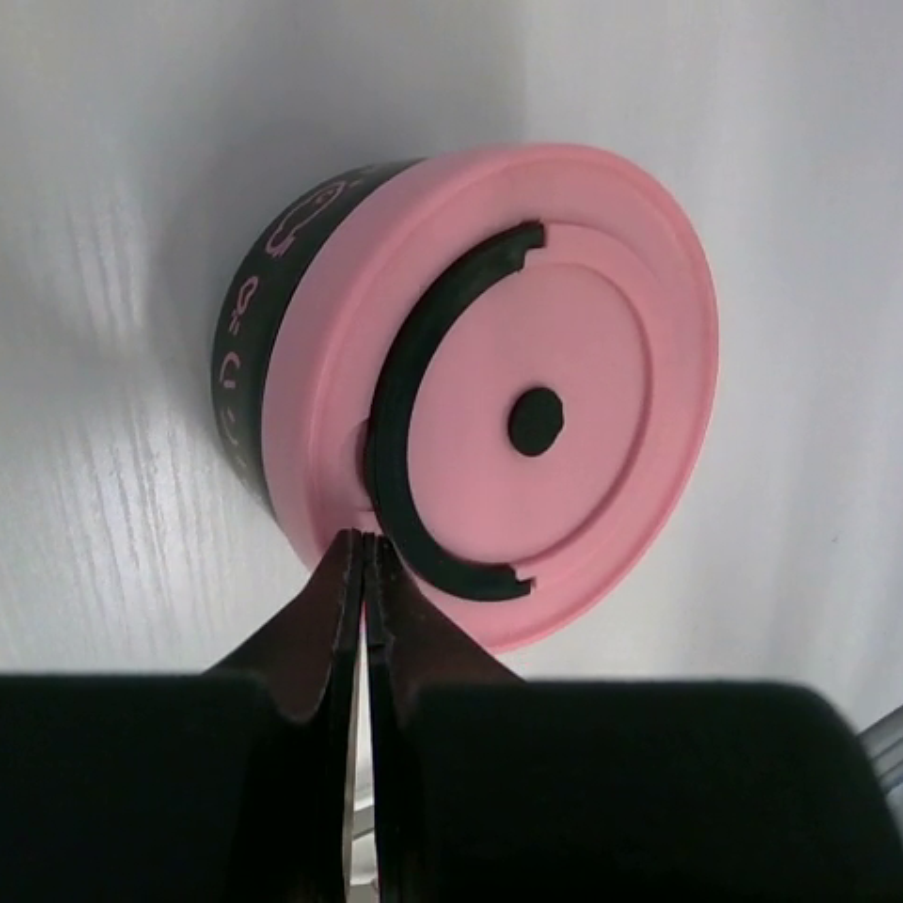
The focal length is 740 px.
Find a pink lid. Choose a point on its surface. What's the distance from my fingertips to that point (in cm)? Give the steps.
Where the fingertips would meet: at (367, 553), depth ~ 14.9 cm
Pink lid: at (602, 324), depth ~ 17.3 cm
Ahead = object depth - fingertip depth = 17.3 - 14.9 = 2.4 cm
Right of the fingertips ~ 5.5 cm
Down from the fingertips ~ -5.1 cm
Distance = sqrt(ahead**2 + right**2 + down**2) = sqrt(2.4**2 + 5.5**2 + (-5.1)**2) = 7.9 cm
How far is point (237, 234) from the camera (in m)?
0.197
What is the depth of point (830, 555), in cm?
42.1
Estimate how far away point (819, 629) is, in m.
0.443
